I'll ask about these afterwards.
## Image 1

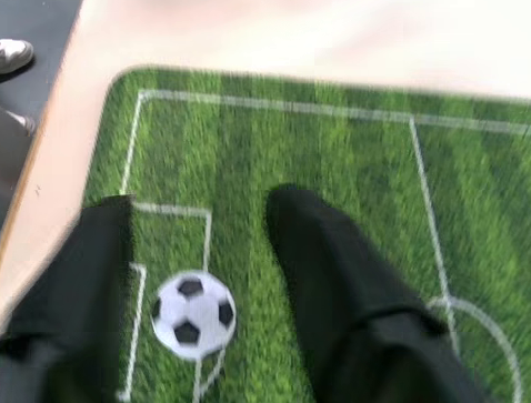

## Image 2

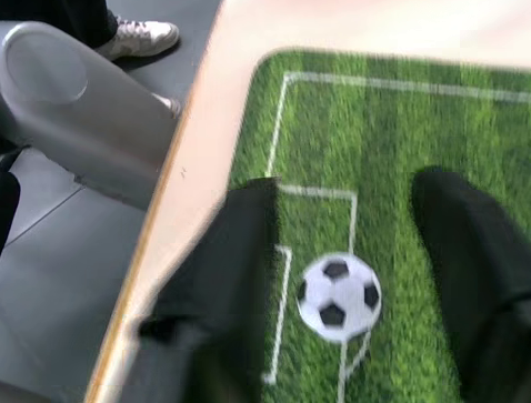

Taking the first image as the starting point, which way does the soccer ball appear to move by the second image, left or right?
right
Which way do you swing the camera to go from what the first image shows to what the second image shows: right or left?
left
